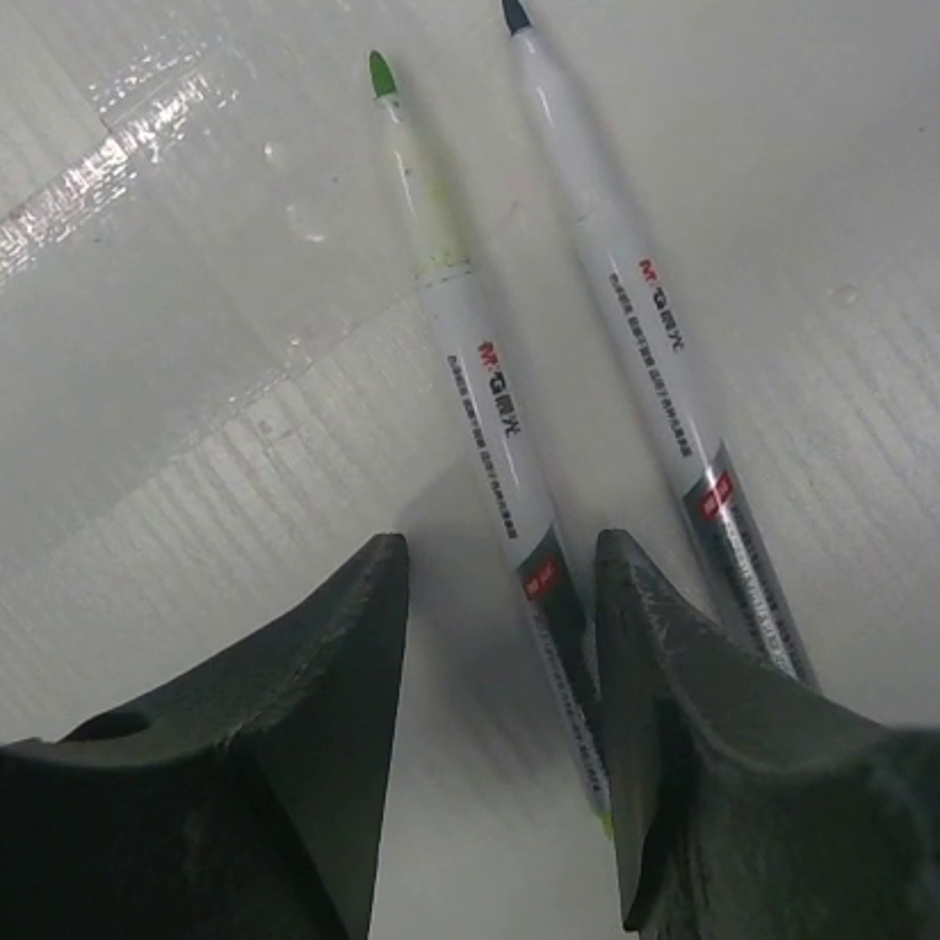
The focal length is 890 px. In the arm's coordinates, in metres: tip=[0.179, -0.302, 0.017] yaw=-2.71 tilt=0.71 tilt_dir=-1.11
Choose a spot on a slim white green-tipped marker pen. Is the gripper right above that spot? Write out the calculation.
Slim white green-tipped marker pen: pixel (505, 462)
Going straight down, the gripper lands at: (501, 549)
Offset right in the picture: about 0.001 m
Offset up in the picture: about 0.015 m
Picture right, in the arm's axes = (cos(yaw), sin(yaw)) = (cos(-2.71), sin(-2.71)) = (-0.908, -0.418)
Picture up, in the arm's axes = (-sin(yaw), cos(yaw)) = (0.418, -0.908)
Move = offset right * picture right + offset up * picture up = 0.001 * (-0.908, -0.418) + 0.015 * (0.418, -0.908) = (0.005, -0.014) m
New position = tip + move = (0.179, -0.302) + (0.005, -0.014) = (0.184, -0.316) m
Distance to move = sqrt(0.005^2 + (-0.014)^2) = 0.015 m
Lined up (within 0.02 m)? 0.015 < 0.02, so yes
